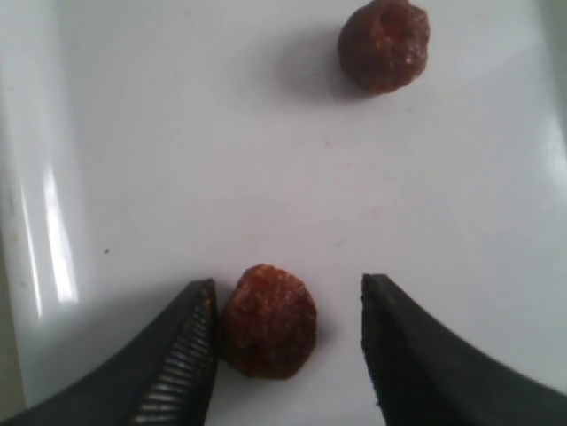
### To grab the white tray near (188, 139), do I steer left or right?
Horizontally, the white tray near (188, 139) is offset from the gripper to the left.

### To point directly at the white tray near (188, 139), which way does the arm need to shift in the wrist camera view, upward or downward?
In the wrist camera frame, the gripper points at the white tray near (188, 139) by going up.

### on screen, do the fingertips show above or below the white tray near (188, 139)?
The fingertips appear below the white tray near (188, 139) in the photo.

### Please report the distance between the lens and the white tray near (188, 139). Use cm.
Seen from the camera, the white tray near (188, 139) lies at a depth of 13.2cm.

